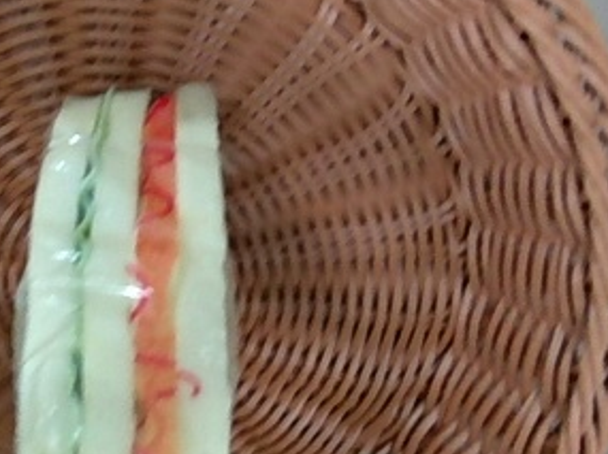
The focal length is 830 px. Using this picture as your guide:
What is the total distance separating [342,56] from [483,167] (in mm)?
51

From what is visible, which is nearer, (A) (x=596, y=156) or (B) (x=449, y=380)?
(A) (x=596, y=156)

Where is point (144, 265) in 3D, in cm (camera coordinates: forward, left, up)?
(19.9, 3.9, -0.9)

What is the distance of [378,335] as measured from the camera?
274 mm

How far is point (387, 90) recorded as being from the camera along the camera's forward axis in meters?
0.25

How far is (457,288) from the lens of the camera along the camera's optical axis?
269 mm

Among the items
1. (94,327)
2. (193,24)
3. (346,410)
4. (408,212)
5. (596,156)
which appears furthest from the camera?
(346,410)

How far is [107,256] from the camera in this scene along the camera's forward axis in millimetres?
199

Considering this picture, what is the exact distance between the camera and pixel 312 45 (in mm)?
240

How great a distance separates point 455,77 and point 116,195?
0.319ft

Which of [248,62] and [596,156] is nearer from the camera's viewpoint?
[596,156]

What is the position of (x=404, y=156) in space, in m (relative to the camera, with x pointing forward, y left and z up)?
(0.253, -0.029, 0.021)

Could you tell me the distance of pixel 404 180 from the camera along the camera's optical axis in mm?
256

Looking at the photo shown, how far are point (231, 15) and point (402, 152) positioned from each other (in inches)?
2.55

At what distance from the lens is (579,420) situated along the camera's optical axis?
0.24 metres

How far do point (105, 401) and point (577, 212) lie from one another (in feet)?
0.42

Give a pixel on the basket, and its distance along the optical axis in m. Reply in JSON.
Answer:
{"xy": [427, 109], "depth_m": 0.249}

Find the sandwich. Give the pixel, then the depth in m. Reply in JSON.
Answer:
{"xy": [124, 388], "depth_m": 0.185}

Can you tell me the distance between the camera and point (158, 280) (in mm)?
198
